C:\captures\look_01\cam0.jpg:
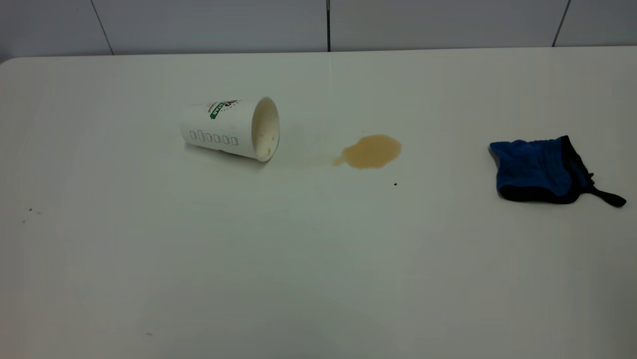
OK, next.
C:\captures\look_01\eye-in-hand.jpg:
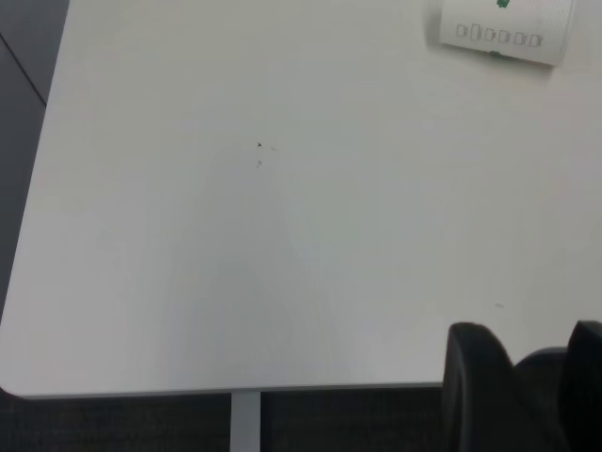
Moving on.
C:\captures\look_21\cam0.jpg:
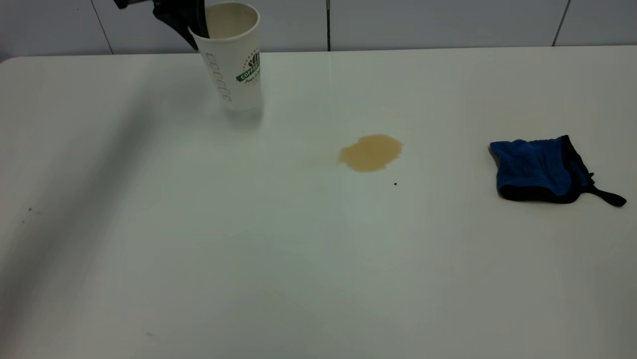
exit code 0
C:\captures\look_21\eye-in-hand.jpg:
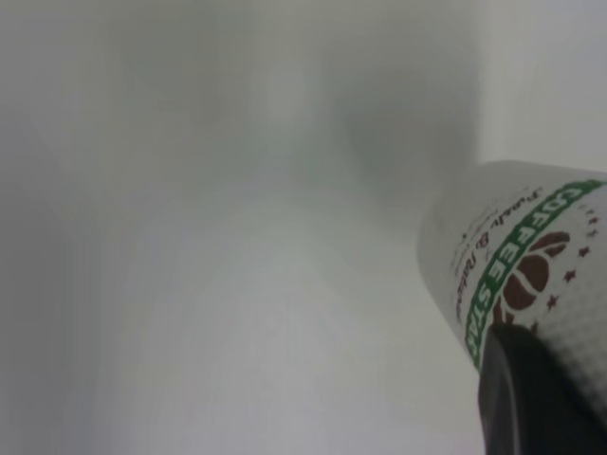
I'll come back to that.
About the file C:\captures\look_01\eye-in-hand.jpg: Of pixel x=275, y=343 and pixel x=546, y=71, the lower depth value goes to pixel x=275, y=343.
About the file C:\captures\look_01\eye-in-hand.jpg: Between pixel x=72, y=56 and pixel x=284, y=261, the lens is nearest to pixel x=284, y=261.
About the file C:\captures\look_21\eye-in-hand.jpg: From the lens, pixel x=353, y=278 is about 28.0 cm away.
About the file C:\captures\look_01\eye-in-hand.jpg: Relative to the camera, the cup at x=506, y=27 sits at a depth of 56.1 cm.
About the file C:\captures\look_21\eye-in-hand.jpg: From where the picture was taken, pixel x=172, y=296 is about 26.4 cm away.
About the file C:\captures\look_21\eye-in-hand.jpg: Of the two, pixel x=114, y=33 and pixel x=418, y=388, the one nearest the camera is pixel x=114, y=33.
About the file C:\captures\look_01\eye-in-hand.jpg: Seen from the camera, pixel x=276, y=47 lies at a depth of 61.9 cm.
